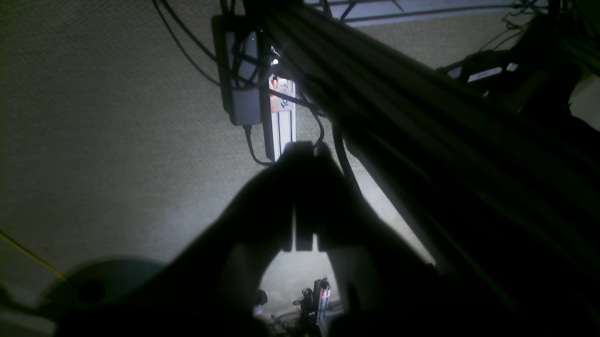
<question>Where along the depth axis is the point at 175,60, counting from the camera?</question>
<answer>523 mm</answer>
